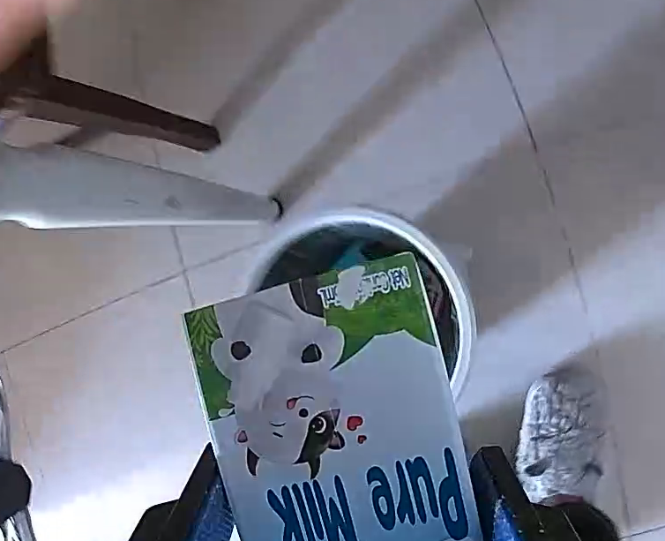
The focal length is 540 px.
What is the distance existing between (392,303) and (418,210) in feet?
2.200

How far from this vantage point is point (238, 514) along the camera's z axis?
0.341 feet

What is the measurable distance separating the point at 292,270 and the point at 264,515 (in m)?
0.500

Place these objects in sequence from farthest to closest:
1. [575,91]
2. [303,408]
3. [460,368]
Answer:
[575,91]
[460,368]
[303,408]

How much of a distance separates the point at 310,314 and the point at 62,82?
1.868 feet

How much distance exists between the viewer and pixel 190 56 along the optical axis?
89.2 cm

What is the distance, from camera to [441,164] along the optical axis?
750 mm

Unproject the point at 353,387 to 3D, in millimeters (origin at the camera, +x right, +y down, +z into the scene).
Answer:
(4, 23, 105)

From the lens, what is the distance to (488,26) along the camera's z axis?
0.719 metres

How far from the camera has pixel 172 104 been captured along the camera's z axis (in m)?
0.905

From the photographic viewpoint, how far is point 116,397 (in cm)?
96.6

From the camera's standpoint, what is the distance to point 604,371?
2.211 ft

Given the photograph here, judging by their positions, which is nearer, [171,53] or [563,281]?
[563,281]

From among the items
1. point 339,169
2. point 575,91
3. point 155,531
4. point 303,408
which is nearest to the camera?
point 155,531

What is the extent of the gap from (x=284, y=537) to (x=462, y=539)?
3.6 centimetres

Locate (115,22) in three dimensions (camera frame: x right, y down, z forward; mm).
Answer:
(-438, -506, 957)

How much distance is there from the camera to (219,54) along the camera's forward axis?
0.871 meters

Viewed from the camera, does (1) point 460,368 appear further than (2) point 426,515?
Yes

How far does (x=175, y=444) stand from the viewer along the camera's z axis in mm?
920

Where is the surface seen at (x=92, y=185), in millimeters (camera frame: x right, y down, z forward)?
(-211, -78, 444)

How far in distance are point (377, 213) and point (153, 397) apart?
2.055 feet

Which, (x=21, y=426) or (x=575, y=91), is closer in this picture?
(x=575, y=91)

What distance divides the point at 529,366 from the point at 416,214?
0.871ft
